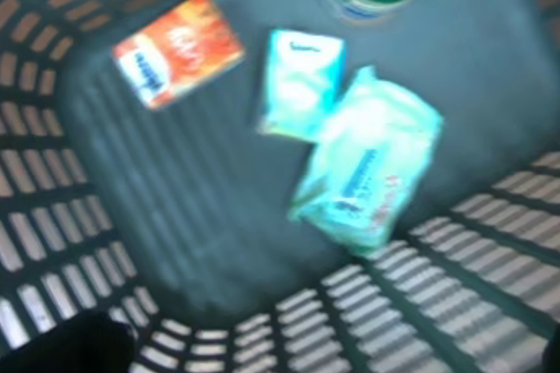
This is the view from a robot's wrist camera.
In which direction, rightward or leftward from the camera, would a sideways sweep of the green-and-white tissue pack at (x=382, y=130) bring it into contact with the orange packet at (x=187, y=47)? leftward
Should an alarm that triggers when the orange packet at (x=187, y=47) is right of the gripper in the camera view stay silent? yes
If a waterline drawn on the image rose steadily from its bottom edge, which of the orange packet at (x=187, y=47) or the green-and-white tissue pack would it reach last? the orange packet
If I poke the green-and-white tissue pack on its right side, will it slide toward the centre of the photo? yes
